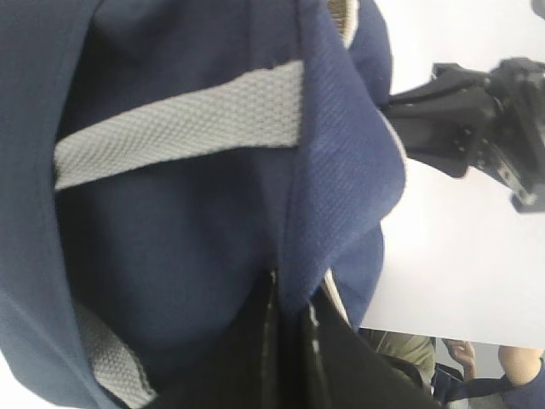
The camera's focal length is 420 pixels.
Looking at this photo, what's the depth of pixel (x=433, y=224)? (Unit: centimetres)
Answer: 70.4 cm, roughly.
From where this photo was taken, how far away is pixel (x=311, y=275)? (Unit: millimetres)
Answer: I'd estimate 94 mm.
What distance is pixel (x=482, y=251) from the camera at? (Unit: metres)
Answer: About 0.688 m.
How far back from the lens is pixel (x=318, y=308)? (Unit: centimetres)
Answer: That's 9.3 cm.
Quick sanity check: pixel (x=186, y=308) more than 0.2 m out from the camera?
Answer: No.
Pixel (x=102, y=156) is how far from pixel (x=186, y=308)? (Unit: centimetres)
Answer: Best guess: 5.2 cm.
